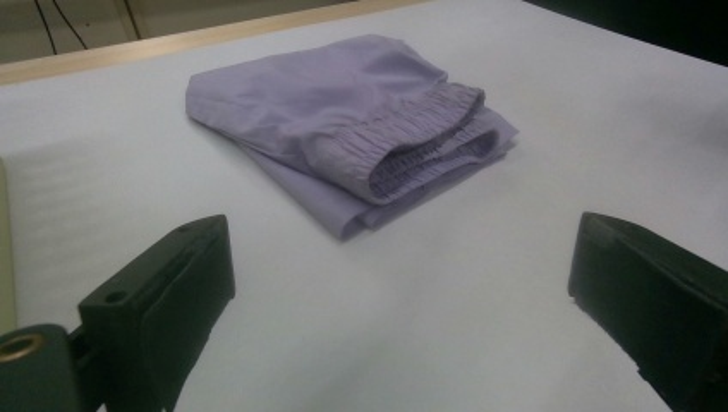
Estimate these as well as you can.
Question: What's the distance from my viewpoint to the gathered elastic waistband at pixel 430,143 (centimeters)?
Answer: 23.4

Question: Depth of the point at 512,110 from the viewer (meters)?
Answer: 0.319

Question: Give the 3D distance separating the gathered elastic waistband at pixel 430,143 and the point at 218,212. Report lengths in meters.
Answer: 0.134

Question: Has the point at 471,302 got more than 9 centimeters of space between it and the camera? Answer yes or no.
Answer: yes

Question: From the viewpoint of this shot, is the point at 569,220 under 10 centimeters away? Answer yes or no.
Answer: no

